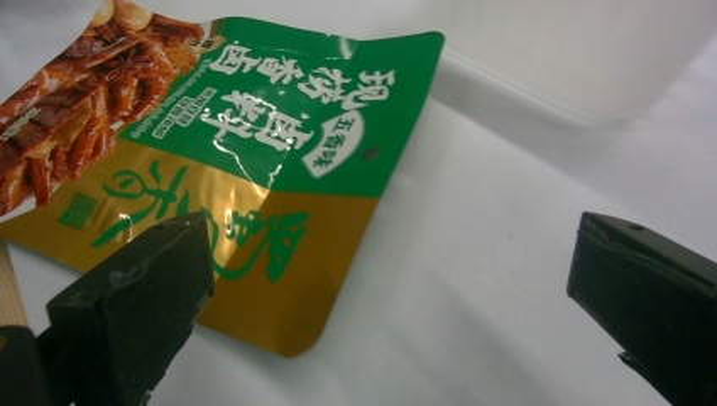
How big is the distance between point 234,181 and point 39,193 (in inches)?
3.53

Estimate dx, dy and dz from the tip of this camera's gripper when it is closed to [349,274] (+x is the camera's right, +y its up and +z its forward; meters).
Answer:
(-0.012, -0.021, 0.029)

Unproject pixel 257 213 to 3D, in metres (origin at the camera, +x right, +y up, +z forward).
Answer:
(-0.041, -0.005, 0.150)

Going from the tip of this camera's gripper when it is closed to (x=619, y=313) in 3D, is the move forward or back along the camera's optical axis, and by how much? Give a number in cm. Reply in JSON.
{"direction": "back", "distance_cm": 3.7}

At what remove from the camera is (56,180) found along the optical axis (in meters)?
0.16

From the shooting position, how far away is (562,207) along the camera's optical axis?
0.15 meters

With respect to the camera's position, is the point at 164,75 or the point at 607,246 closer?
the point at 607,246

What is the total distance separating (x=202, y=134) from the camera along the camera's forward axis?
0.17m

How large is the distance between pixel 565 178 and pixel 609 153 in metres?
0.03

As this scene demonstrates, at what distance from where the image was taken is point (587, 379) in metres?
0.12

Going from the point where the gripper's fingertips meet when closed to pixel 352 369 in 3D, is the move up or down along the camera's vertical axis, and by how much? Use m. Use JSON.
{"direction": "down", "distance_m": 0.049}

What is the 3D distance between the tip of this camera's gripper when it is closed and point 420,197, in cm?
5.2

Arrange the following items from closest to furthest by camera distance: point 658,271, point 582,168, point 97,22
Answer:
point 658,271 → point 582,168 → point 97,22

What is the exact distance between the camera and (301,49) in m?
0.20

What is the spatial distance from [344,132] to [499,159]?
0.07 m

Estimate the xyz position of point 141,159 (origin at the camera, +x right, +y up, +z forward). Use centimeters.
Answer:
(-9.7, 1.9, 16.4)

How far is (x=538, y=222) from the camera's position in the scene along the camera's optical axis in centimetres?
15.1

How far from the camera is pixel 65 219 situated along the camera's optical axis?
15.6 centimetres

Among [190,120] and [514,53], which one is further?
[514,53]

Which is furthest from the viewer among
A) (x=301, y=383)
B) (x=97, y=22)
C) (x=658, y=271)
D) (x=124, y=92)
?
(x=97, y=22)

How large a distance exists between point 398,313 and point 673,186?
0.437ft

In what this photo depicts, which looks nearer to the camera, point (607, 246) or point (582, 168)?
point (607, 246)

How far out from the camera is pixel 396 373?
121 mm

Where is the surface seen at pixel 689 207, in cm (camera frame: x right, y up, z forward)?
(13.8, -0.2, 15.2)

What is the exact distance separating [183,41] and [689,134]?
0.884 feet

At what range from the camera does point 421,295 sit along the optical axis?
13.6 cm

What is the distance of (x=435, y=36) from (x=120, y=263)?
0.17 m
